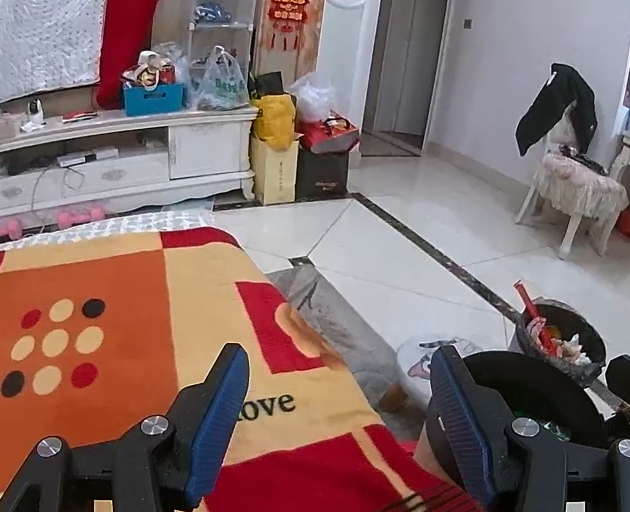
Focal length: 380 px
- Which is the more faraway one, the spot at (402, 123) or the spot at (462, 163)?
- The spot at (402, 123).
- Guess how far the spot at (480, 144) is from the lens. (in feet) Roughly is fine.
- Approx. 9ft.
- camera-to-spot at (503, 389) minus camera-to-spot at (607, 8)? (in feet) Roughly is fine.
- Approx. -4ft.
